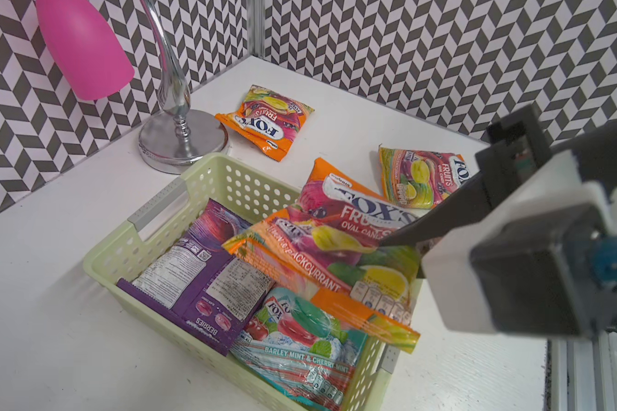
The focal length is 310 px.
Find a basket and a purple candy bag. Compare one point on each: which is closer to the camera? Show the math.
Basket: pixel (220, 179), depth ~ 44.5 cm
Purple candy bag: pixel (202, 288), depth ~ 34.4 cm
Depths: 34.4 < 44.5
Closer: purple candy bag
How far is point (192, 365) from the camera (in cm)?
33.3
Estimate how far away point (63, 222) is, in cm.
44.0
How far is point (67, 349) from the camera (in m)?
0.337
